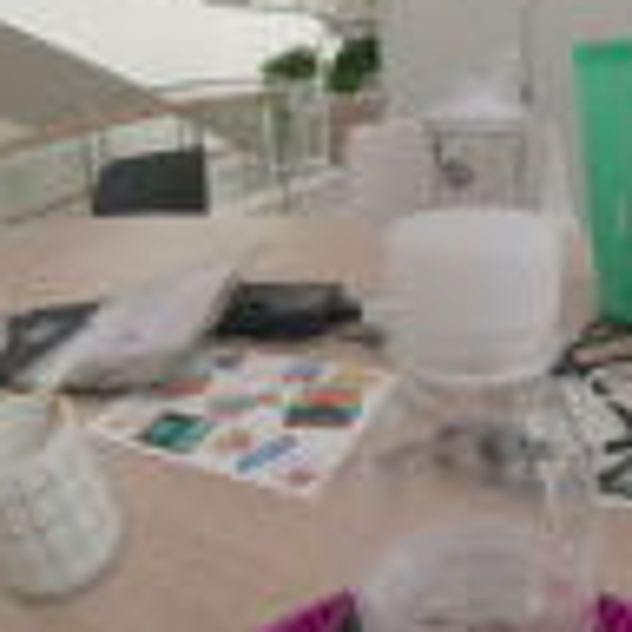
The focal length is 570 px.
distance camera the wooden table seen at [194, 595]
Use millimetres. 243 millimetres from the camera.
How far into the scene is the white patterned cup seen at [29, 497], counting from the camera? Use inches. I'd estimate 9.0 inches.
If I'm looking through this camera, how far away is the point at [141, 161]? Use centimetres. I'd say 168.9 centimetres.
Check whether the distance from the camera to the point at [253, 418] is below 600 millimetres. Yes.
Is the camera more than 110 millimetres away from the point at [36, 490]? Yes.
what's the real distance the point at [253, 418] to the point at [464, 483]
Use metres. The distance is about 0.303 metres.
